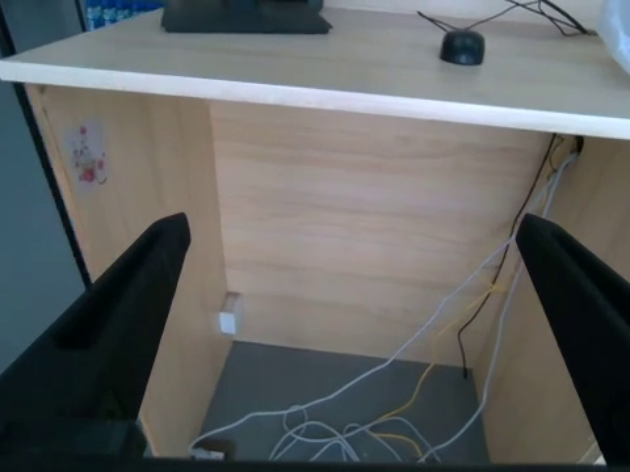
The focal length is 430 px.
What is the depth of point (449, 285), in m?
1.07
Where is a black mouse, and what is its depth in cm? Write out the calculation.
Pixel: (463, 43)
Opposite edges: (441, 47), (484, 47)
Span in pixels = 484 - 441 = 43 px
True span ≈ 4.9 cm
Depth = focal length · true span / span in pixels = 430 · 4.9 / 43 = 49.0 cm
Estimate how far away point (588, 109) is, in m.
0.38
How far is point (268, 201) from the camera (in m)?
0.99
